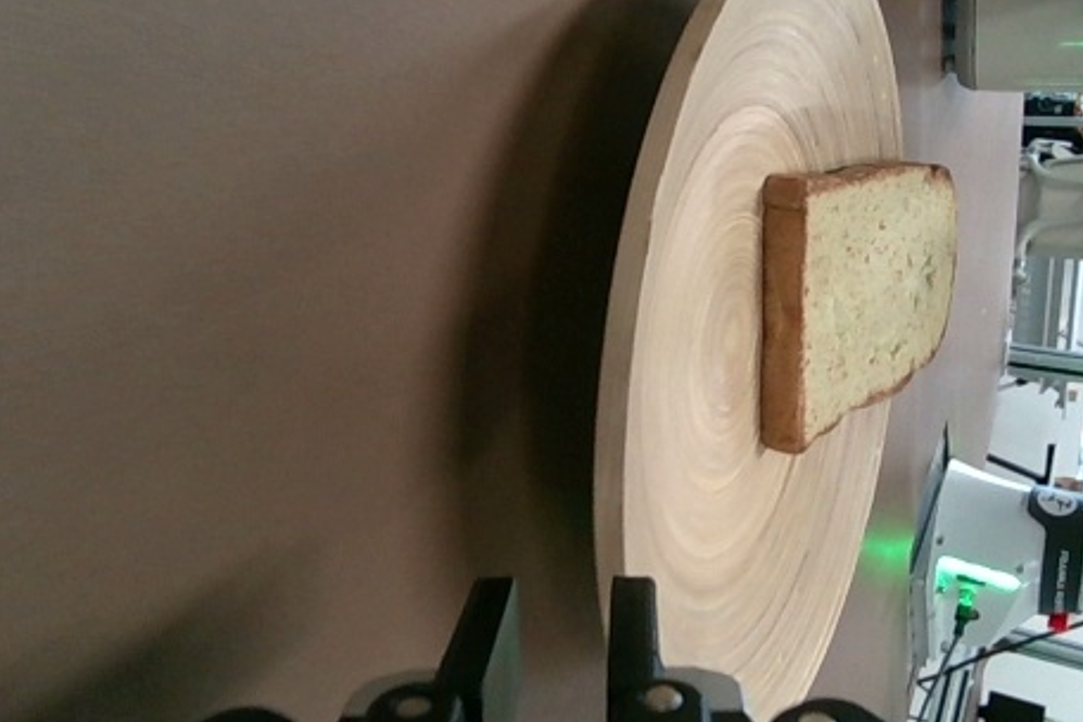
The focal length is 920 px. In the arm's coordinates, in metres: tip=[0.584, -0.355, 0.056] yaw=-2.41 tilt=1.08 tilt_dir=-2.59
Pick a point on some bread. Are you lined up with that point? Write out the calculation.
Bread: at (858, 243)
Going straight down, the gripper lands at: (342, 558)
Gap right in the image ≈ 0.257 m
Gap up in the image ≈ 0.022 m
Image right, in the arm's axes = (cos(yaw), sin(yaw)) = (cos(-2.41), sin(-2.41)) = (-0.744, -0.668)
Image up, in the arm's axes = (-sin(yaw), cos(yaw)) = (0.668, -0.744)
Move = gap right · image right + gap up · image up = 0.257 · (-0.744, -0.668) + 0.022 · (0.668, -0.744) = (-0.177, -0.188) m
New position = tip + move = (0.584, -0.355) + (-0.177, -0.188) = (0.407, -0.543) m
Length of the move = √((-0.177)² + (-0.188)²) = 0.258 m
Lined up (within 0.02 m)? 0.258 ≥ 0.02, so no
